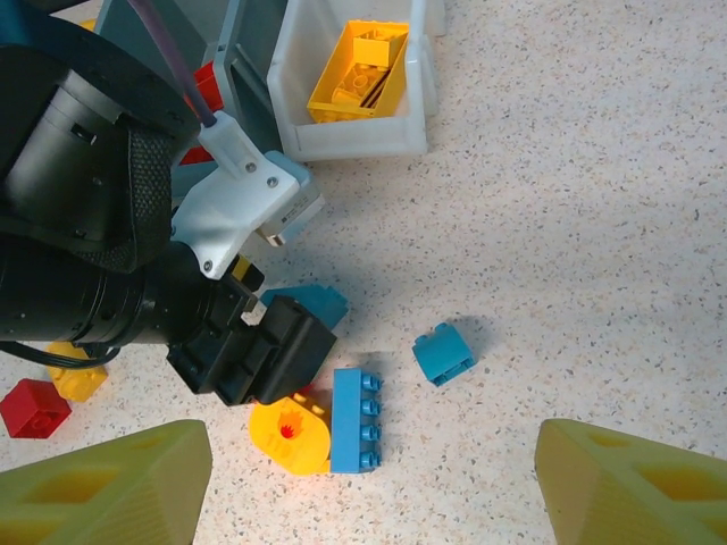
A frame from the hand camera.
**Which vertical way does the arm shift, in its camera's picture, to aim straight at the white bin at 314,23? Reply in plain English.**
Camera frame says up.

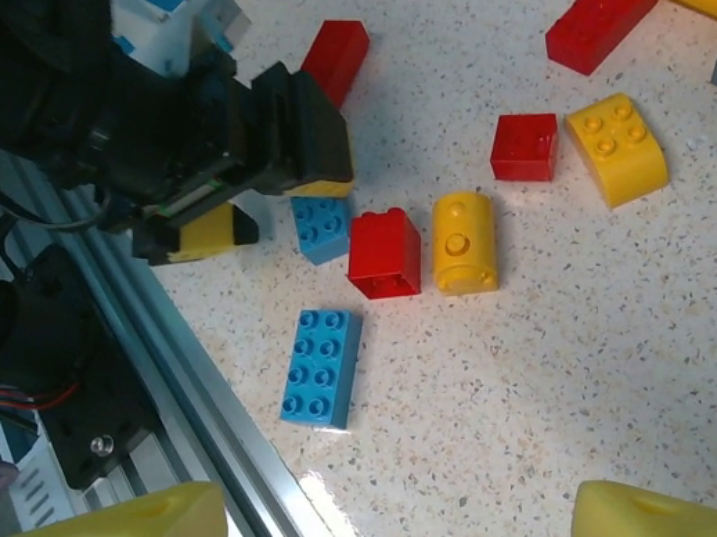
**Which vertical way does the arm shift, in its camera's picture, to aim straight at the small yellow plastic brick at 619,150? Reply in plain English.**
Camera frame says up.

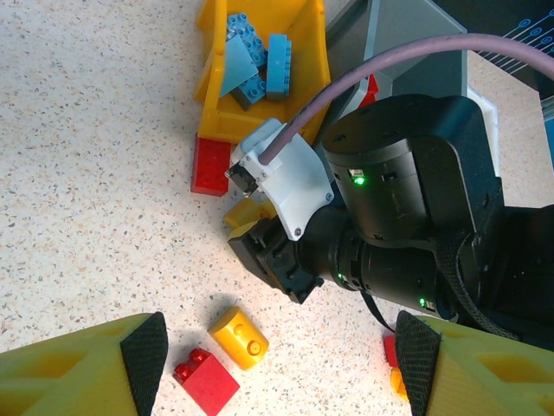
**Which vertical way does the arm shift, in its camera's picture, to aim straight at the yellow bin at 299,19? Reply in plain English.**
Camera frame says up.

